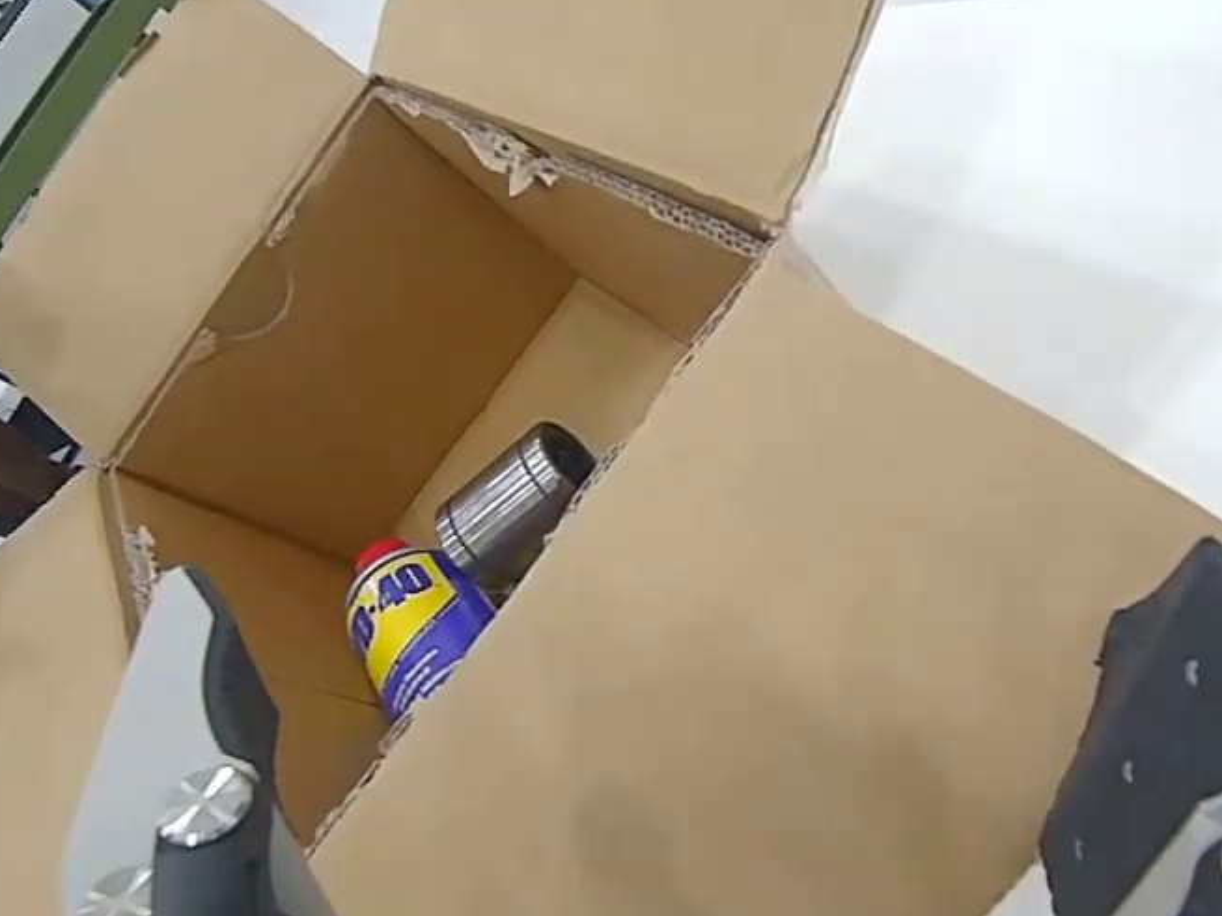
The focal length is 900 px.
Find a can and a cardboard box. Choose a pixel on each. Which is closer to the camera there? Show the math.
Can: pixel (415, 612), depth ≈ 38.9 cm
Cardboard box: pixel (747, 756), depth ≈ 16.2 cm
Depths: 16.2 < 38.9
Closer to the camera: cardboard box
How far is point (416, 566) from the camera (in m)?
0.413
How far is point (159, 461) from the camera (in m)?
0.429
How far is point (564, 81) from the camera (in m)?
0.262
